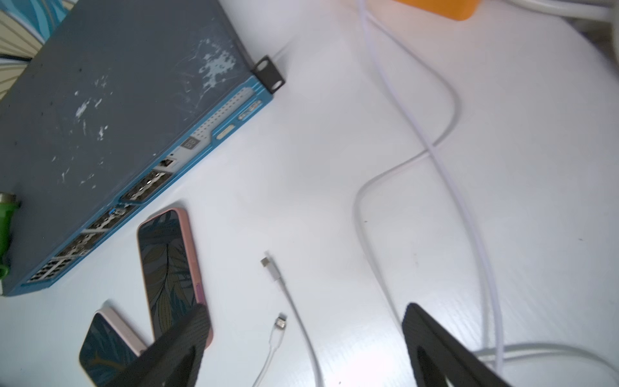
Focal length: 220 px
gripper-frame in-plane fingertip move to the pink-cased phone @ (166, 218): Left 167 millimeters and down 57 millimeters.
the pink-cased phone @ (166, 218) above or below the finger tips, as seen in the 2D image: Above.
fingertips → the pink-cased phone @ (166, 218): 235 millimeters.
